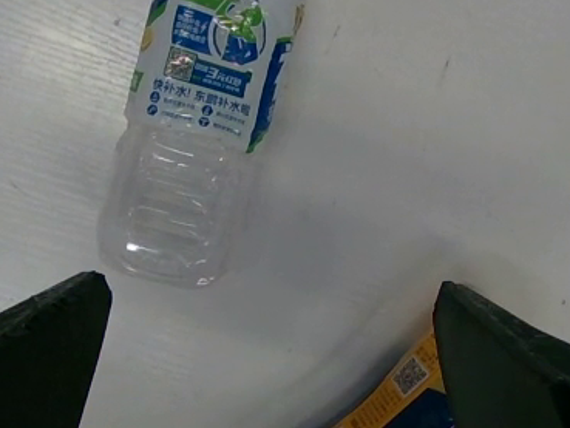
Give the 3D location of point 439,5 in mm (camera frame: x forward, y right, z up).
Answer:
(322, 82, 111)

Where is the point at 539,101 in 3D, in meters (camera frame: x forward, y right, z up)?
(0.339, 0.143, 0.063)

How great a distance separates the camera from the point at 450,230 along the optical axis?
1.136ft

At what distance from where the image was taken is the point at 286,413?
0.356 metres

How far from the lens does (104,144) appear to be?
1.027 ft

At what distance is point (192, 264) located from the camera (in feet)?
0.892

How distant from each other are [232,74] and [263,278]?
12.6 cm

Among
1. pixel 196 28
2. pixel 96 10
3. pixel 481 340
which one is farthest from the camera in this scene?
pixel 96 10

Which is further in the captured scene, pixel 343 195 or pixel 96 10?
pixel 343 195

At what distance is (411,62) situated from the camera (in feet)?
1.068

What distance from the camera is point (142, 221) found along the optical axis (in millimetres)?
264

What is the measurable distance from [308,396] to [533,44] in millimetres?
237

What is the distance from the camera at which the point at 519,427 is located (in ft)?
0.310

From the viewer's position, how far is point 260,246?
1.095ft

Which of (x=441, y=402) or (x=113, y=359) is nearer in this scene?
(x=441, y=402)

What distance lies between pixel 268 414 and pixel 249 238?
0.107 metres

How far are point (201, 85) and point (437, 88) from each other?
0.142m

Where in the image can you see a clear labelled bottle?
(204, 93)
